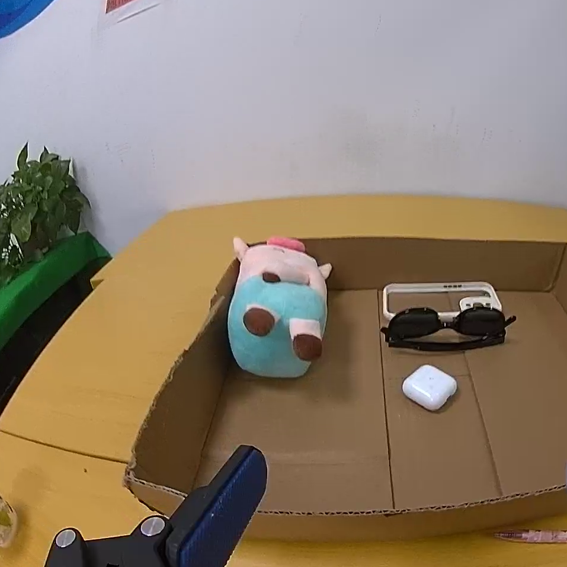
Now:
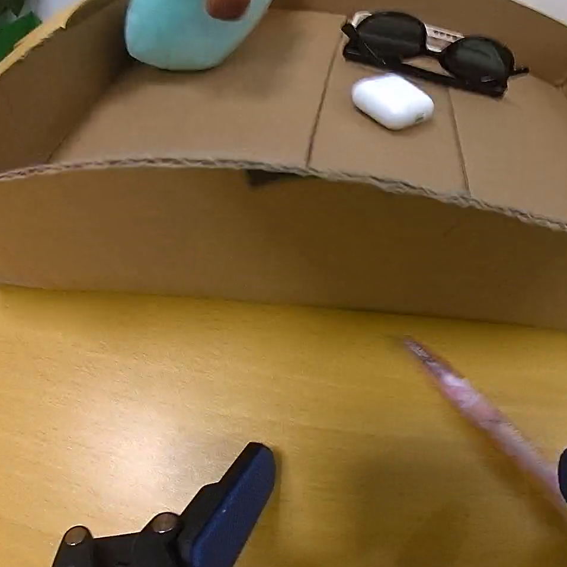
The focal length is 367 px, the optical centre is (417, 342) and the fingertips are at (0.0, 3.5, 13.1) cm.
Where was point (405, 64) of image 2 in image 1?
[430, 342]
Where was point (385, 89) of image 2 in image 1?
[423, 381]
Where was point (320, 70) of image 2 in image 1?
[376, 367]
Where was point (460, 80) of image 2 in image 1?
[470, 343]
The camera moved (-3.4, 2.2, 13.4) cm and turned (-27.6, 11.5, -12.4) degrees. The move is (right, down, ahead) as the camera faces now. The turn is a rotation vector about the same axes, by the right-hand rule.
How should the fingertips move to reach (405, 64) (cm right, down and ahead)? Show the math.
Same point in image 1: (430, 342)
Lens distortion: too large to triangulate
Depth ≈ 22.0 cm
Right of the camera ≈ -0.9 cm
Down from the camera ≈ -21.1 cm
From the fingertips = (right, down, depth) - fingertips = (-0.9, -21.1, 22.0) - (0.0, 3.5, 13.1) = (-0.9, -24.6, 8.9) cm
Between the fingers? no
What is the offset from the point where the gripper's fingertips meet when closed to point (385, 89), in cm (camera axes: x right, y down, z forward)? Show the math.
Same point in image 1: (423, 381)
Lens distortion: too large to triangulate
Depth ≈ 17.9 cm
Right of the camera ≈ -1.9 cm
Down from the camera ≈ -15.0 cm
From the fingertips = (right, down, depth) - fingertips = (-1.9, -15.0, 17.9) - (0.0, 3.5, 13.1) = (-1.9, -18.5, 4.8) cm
Between the fingers? no
